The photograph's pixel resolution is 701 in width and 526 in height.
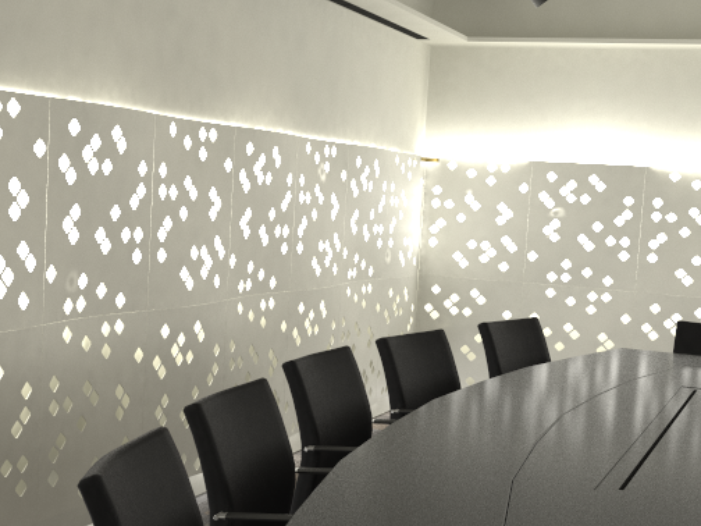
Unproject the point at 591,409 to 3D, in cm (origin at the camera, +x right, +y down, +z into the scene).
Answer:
(64, 39, 327)

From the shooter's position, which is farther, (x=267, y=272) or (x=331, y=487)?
(x=267, y=272)

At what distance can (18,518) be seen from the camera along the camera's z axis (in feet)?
11.6

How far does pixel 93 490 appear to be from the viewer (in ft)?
5.90

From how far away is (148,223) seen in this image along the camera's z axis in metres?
4.08

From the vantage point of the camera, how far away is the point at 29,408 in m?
3.52

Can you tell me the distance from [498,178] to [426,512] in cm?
477

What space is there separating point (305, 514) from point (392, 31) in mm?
4624

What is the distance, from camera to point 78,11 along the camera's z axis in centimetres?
373

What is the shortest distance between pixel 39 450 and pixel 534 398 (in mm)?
1444

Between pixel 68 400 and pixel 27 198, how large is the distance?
67 cm

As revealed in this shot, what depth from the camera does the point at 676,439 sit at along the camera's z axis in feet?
9.62

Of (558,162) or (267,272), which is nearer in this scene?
(267,272)

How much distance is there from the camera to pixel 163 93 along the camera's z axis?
424cm

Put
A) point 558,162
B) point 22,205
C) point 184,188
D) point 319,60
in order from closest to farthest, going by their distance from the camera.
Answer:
point 22,205 → point 184,188 → point 319,60 → point 558,162

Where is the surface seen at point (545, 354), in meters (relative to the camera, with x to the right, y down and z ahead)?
(0.74, 0.35, 4.70)

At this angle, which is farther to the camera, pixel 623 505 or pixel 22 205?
pixel 22 205

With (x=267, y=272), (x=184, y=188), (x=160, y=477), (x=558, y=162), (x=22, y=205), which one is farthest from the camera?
(x=558, y=162)

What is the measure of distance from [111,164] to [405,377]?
1122mm

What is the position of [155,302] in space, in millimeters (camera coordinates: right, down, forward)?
(-660, 134, 4153)

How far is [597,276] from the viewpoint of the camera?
6.56 meters

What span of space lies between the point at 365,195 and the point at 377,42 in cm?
79

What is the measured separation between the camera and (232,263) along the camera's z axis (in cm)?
483
